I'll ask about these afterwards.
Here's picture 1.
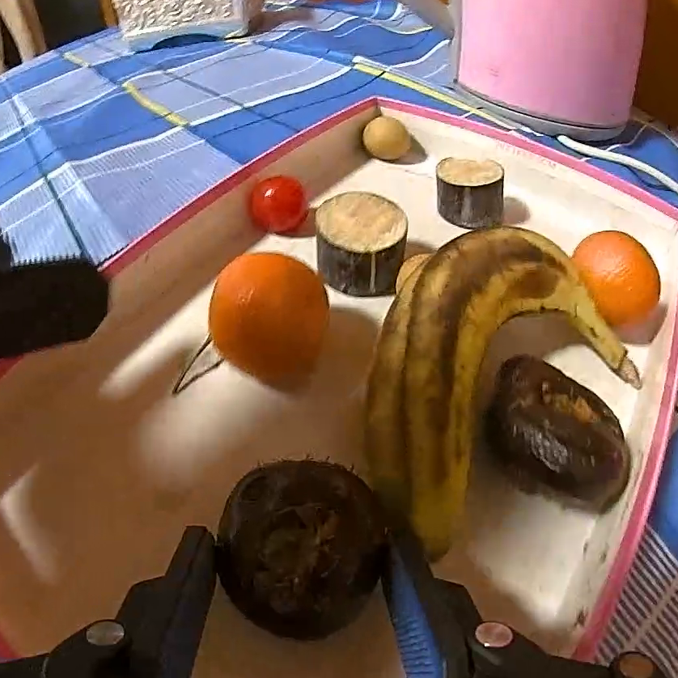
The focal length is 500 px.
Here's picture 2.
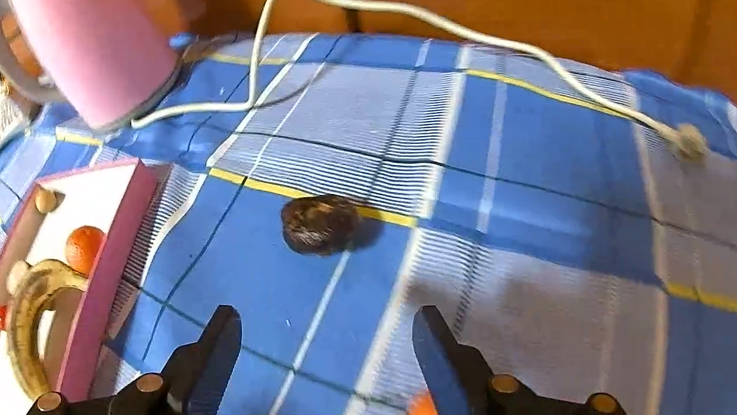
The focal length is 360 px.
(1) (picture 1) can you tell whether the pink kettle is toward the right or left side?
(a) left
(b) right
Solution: b
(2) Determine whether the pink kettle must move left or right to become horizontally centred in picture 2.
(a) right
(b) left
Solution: a
